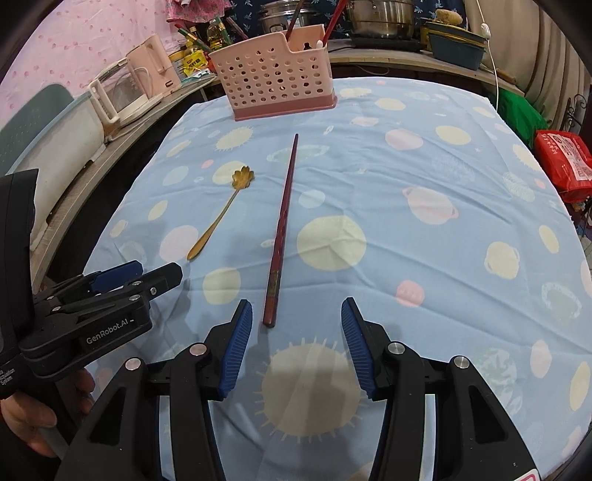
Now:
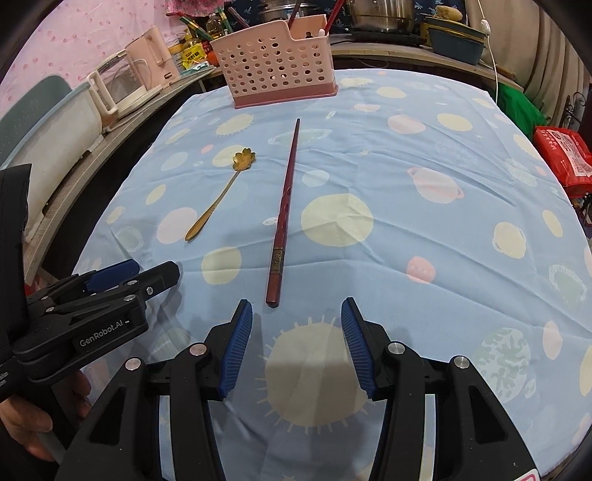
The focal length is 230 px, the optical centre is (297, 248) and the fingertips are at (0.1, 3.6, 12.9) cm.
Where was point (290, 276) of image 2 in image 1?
[286, 299]
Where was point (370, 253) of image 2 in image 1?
[362, 277]
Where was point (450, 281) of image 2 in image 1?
[439, 304]
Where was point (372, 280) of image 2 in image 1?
[363, 303]
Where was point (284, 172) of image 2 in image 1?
[282, 193]
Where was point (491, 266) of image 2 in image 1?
[482, 288]
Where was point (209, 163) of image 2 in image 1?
[209, 180]
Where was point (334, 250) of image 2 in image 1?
[327, 274]
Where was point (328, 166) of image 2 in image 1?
[324, 186]
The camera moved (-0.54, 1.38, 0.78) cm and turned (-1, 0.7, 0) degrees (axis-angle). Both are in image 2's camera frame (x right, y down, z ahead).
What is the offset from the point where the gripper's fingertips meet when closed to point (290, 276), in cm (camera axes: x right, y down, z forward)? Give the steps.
Match in image 1: (286, 299)
Lens distortion: small
Corrected for the turn = (286, 299) rotated by (1, -0.7, 0) degrees = (283, 295)
Parallax in y = 295 − 276 = 19 px
Pixels from centre = 295 − 248 = 47 px
Depth = (focal length × move down − pixels from centre × move ahead) / parallax = (230 × 1.38 − 47 × 0.78) / 19 = (317.4 − 36.66) / 19 = 280.74 / 19 = 14.8 cm
Right of the camera = (x − centre x) × depth / focal length = (290 − 297) × 14.8 / 230 = -0.5 cm
Down from the camera = (y − centre y) × depth / focal length = (276 − 248) × 14.8 / 230 = 1.8 cm
From the fingertips = (right, down, depth) − fingertips = (-0.5, 1.8, 14.8) − (0.1, 3.6, 12.9) = (-0.6, -1.8, 1.9) cm
If I closed now, would that point be between the fingertips? no
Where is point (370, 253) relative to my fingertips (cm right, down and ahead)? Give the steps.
Match in image 1: (362, 277)
Lens distortion: small
Corrected for the turn = (362, 277) rotated by (1, -0.7, 0) degrees = (359, 273)
Parallax in y = 273 − 253 = 20 px
Pixels from centre = 273 − 248 = 25 px
Depth = (focal length × move down − pixels from centre × move ahead) / parallax = (230 × 1.38 − 25 × 0.78) / 20 = (317.4 − 19.5) / 20 = 297.9 / 20 = 14.9 cm
Right of the camera ≈ 4.9 cm
Down from the camera ≈ 0.3 cm
From the fingertips = (right, down, depth) − fingertips = (4.9, 0.3, 14.9) − (0.1, 3.6, 12.9) = (4.8, -3.3, 2.0) cm
If I closed now, would that point be between the fingertips? no
